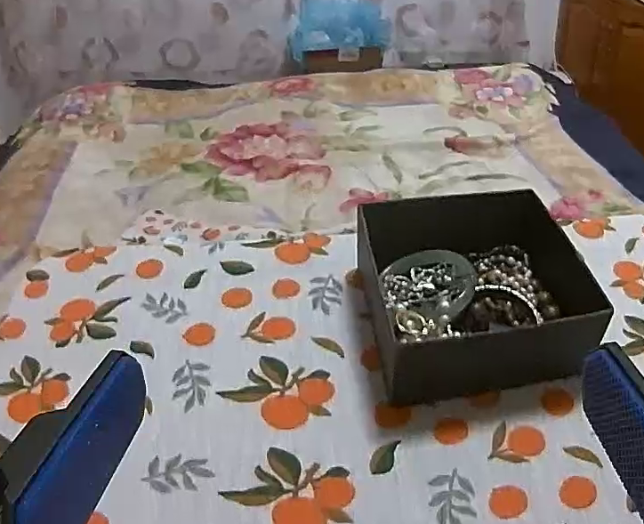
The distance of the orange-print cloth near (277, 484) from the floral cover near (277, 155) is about 939 mm.
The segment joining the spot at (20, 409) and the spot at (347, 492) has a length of 208 mm.
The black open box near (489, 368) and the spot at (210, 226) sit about 697 mm from each other.
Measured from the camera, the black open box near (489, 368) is 288 mm away.
